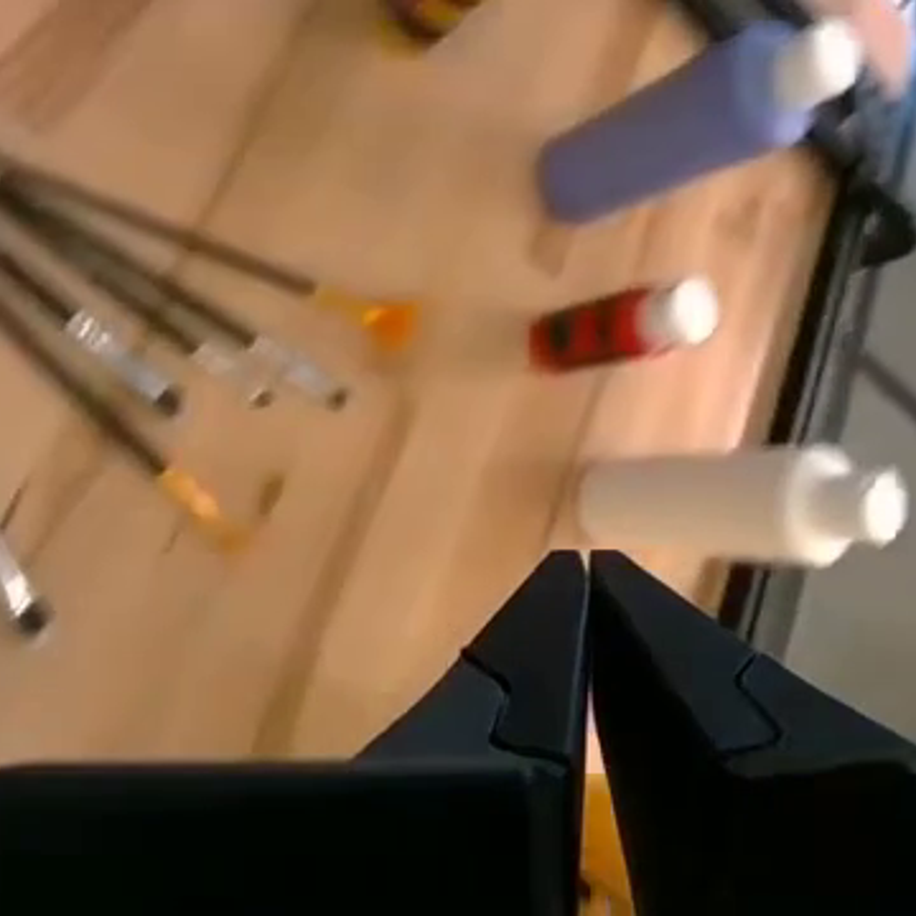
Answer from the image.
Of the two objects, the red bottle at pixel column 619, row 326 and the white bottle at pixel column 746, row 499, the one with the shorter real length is the red bottle.
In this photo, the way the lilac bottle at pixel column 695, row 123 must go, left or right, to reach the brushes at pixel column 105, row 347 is left.
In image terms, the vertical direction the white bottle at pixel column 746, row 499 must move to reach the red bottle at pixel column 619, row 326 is up.
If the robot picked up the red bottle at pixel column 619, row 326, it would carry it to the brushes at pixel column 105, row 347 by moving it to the left in the frame.
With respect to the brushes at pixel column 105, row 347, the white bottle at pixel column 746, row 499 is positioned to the right in the frame.
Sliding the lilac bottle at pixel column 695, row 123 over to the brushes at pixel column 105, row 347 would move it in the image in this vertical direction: down.
